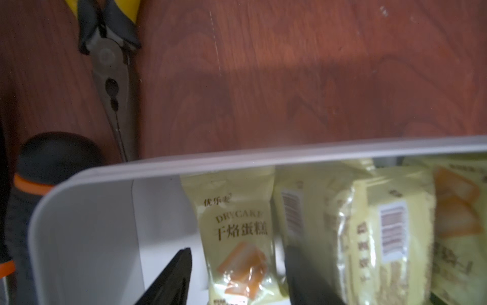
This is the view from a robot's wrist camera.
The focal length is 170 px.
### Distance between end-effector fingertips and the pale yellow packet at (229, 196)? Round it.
About 3 cm

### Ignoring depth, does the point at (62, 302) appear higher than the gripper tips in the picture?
No

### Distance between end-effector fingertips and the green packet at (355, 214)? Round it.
About 6 cm

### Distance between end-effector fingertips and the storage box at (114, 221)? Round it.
About 7 cm

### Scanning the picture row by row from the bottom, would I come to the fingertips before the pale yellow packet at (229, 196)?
Yes

